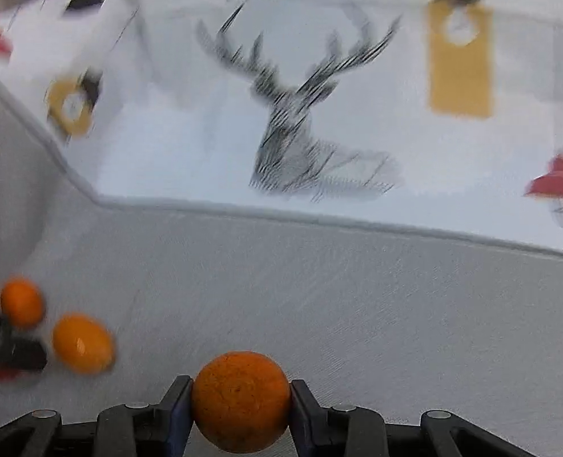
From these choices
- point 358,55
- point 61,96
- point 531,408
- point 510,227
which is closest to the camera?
point 531,408

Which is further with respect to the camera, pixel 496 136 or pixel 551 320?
pixel 496 136

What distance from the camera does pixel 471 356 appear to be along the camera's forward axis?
23.2 centimetres

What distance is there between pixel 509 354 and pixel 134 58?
438 mm

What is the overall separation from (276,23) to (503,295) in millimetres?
314

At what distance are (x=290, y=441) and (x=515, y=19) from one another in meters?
0.394

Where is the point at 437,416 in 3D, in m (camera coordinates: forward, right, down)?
(0.090, 0.038, 0.043)

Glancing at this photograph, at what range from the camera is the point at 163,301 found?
28.2 cm

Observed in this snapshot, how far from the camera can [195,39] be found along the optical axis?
40.9 cm

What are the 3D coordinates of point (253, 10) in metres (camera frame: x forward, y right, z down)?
(0.388, -0.022, -0.219)

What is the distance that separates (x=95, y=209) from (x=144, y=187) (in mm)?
50

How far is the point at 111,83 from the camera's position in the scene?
40.0cm

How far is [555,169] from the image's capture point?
0.321 meters

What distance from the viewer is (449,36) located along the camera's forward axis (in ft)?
1.137

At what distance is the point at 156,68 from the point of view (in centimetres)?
43.1

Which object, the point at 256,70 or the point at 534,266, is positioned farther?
the point at 256,70

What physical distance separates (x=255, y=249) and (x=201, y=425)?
0.193m

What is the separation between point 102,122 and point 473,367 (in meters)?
0.380

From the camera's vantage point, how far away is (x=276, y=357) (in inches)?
9.62

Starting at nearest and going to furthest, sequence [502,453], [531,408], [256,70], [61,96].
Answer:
[502,453]
[531,408]
[61,96]
[256,70]

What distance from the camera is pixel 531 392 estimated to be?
208mm

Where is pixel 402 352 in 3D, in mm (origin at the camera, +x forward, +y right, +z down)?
(240, 73, 71)

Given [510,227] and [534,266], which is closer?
[534,266]
